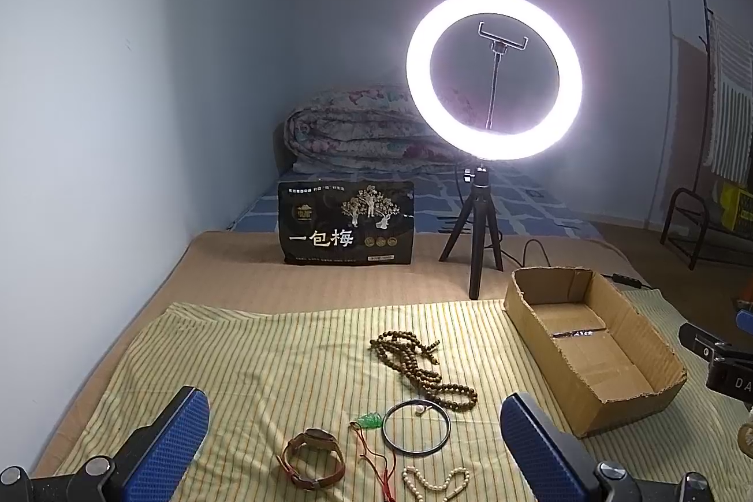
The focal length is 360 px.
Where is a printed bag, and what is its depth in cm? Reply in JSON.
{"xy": [347, 220], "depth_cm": 61.0}
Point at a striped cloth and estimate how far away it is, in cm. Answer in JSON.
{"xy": [246, 355], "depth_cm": 43.6}
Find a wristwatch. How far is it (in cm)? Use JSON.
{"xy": [313, 458], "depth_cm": 31.8}
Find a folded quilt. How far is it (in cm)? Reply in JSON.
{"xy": [350, 127], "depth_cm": 118.9}
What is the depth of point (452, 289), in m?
0.57
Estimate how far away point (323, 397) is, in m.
0.38
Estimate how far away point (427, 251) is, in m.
0.69
